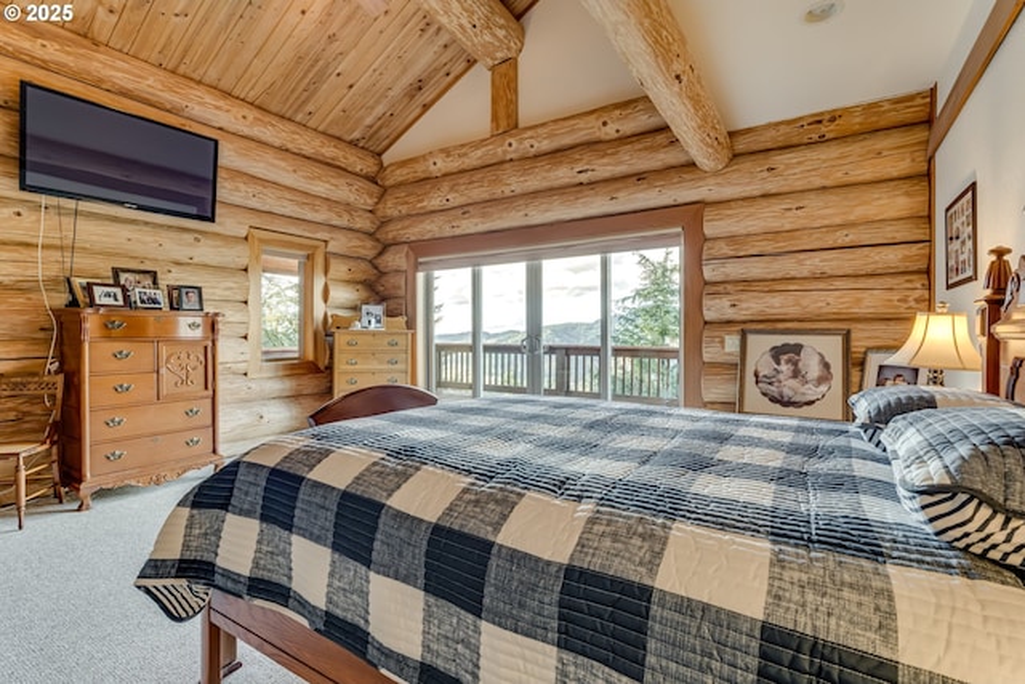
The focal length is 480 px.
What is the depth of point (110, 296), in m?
3.219
